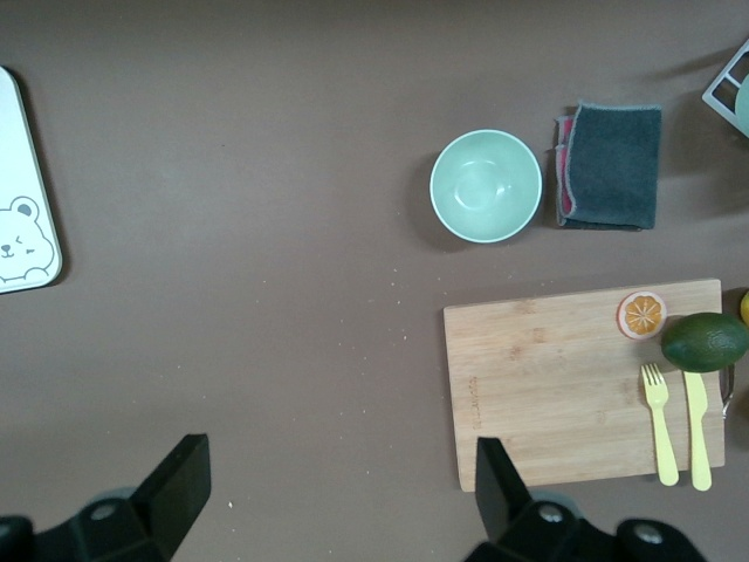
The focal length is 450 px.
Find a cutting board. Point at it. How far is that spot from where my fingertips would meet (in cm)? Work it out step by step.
Where the fingertips would meet: pixel (347, 448), depth: about 16.4 cm
Cutting board: pixel (544, 369), depth: about 54.8 cm
Ahead = object depth - fingertip depth = 54.8 - 16.4 = 38.4 cm
Right of the fingertips: about 21.4 cm
Down from the fingertips: about 4.5 cm
Distance = sqrt(ahead^2 + right^2 + down^2) = sqrt(38.4^2 + 21.4^2 + 4.5^2) = 44.2 cm
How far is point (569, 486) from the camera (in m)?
0.58
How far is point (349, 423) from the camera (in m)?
0.58
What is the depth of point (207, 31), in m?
0.53
